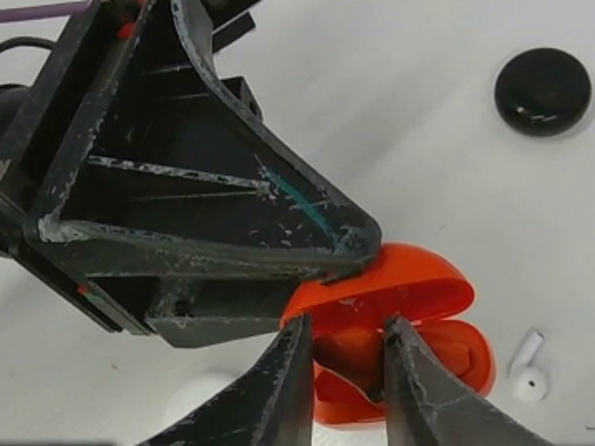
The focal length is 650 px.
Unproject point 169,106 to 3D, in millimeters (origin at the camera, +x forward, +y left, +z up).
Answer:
(192, 36, 33)

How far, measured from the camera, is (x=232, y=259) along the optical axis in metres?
0.15

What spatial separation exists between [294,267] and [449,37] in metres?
0.27

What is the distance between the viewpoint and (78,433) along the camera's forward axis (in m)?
0.34

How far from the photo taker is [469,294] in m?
0.15

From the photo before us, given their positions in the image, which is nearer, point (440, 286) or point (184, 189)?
point (440, 286)

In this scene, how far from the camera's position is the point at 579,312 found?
0.967 ft

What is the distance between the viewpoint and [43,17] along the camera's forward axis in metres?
0.47

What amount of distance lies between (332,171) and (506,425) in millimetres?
284

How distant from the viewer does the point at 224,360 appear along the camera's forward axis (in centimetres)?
33.6

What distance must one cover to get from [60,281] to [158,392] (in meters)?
0.17

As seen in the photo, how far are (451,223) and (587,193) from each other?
70 mm

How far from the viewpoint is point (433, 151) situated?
1.144 feet

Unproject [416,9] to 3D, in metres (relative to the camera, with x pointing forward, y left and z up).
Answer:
(0.388, -0.072, 0.128)

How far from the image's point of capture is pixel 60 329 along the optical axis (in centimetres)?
37.1

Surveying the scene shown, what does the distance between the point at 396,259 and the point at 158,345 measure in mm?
229

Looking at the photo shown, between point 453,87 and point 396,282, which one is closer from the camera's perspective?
point 396,282

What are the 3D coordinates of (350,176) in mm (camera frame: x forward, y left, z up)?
(357, -30, 25)

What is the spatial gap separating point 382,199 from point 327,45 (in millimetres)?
110

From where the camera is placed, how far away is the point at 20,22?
474mm

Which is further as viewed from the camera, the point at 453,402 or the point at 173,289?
the point at 173,289

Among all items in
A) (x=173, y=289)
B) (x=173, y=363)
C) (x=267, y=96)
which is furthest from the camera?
(x=267, y=96)

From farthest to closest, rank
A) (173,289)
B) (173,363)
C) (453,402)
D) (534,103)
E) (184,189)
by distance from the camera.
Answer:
(173,363)
(534,103)
(173,289)
(184,189)
(453,402)
